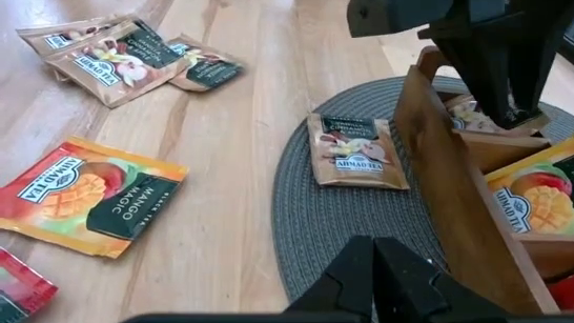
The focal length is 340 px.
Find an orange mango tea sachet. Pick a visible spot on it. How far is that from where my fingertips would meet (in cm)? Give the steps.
Where the fingertips would meet: pixel (371, 243), depth ≈ 10.9 cm
Orange mango tea sachet: pixel (87, 198), depth ≈ 17.5 cm
Ahead = object depth − fingertip depth = 17.5 − 10.9 = 6.6 cm
Right of the fingertips ≈ -14.1 cm
Down from the fingertips ≈ -1.2 cm
Straight-line distance = √(ahead² + right² + down²) = √(6.6² + (-14.1)² + (-1.2)²) = 15.6 cm
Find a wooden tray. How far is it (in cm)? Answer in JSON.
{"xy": [503, 262], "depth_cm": 14.7}
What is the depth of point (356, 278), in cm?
7.3
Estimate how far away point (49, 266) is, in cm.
15.1
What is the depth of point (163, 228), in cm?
17.5
